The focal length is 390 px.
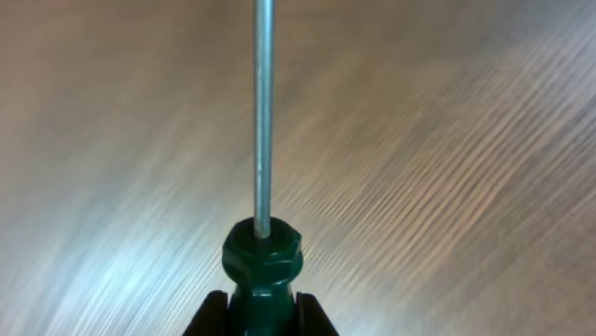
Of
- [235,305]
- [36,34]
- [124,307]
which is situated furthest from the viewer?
[124,307]

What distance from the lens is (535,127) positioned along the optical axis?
0.559 feet

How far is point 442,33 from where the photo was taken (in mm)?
159

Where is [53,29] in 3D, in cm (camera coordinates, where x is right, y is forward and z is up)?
(-10.4, 15.6, 5.9)

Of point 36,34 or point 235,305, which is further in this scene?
point 36,34

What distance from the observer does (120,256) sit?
0.19 metres

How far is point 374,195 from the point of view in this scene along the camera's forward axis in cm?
17.9

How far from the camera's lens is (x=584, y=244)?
0.613 ft

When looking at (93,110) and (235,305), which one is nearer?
(235,305)

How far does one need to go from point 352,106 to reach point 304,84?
0.89 inches

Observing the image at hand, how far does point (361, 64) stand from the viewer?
163 millimetres

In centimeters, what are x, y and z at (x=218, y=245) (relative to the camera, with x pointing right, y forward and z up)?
(-3.9, 18.7, -3.8)

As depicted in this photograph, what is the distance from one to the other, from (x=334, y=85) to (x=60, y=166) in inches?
5.18

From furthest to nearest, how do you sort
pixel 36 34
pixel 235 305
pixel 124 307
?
pixel 124 307, pixel 36 34, pixel 235 305

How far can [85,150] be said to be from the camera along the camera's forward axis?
0.17 m

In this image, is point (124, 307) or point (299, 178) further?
point (124, 307)

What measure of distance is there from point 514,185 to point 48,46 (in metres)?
0.21

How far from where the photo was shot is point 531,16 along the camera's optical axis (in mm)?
158

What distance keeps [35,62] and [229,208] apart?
10.8 centimetres

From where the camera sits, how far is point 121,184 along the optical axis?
177 millimetres

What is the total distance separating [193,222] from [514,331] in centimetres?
16.5

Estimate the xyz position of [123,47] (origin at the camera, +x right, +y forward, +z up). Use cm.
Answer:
(-7.4, 15.9, 5.1)

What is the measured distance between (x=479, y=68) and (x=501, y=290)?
4.14 inches
